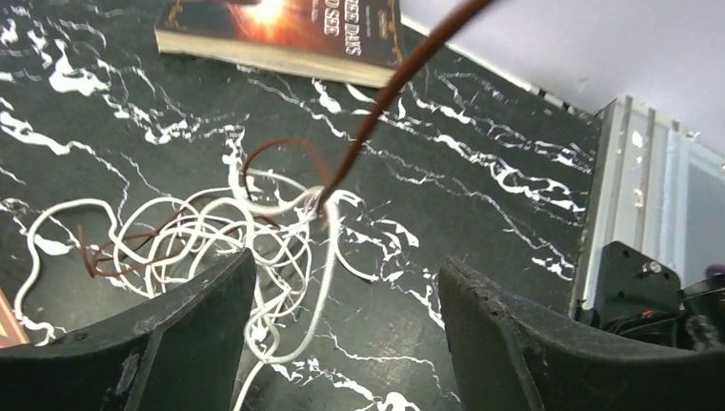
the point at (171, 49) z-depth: 32.7 centimeters
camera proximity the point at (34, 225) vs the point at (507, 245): the point at (34, 225)
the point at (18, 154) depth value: 26.4 centimeters
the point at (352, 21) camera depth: 38.6 centimeters
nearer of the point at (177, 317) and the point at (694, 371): the point at (694, 371)
